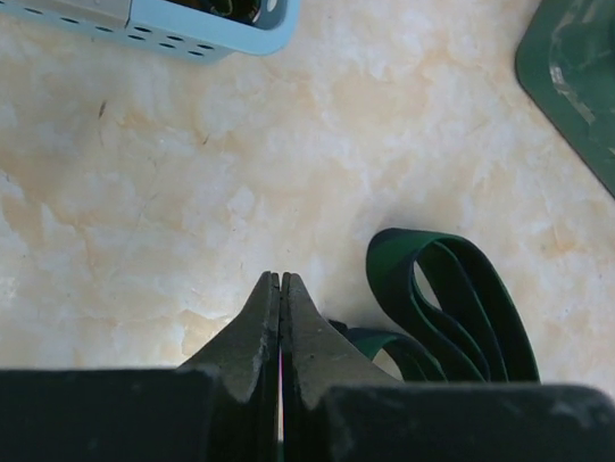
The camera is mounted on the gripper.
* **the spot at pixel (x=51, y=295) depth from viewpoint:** 23.5 cm.
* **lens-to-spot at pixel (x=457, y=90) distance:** 35.9 cm.
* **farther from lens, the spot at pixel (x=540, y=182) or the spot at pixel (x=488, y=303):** The spot at pixel (x=540, y=182).
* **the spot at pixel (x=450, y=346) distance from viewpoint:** 31.7 cm.
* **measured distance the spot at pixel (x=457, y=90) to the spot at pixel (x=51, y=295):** 29.7 cm.
